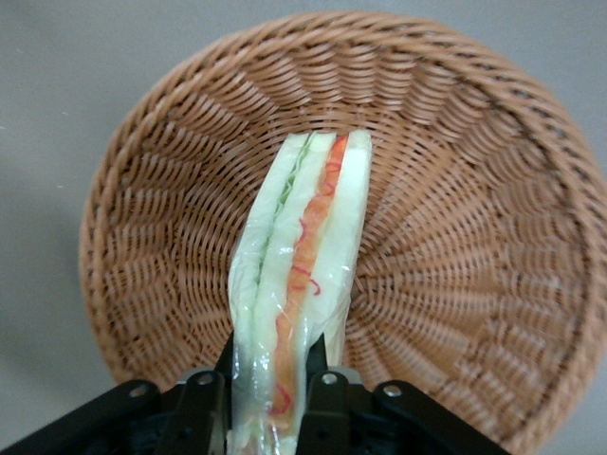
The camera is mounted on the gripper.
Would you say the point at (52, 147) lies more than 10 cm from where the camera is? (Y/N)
Y.
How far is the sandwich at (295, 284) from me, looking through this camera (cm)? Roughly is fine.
Around 14 cm.
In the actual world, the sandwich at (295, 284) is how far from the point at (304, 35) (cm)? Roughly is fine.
Around 12 cm.
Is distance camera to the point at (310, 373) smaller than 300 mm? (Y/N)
Y.
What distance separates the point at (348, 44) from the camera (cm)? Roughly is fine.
Around 17 cm.
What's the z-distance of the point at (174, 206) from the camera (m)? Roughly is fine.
Around 0.24 m.
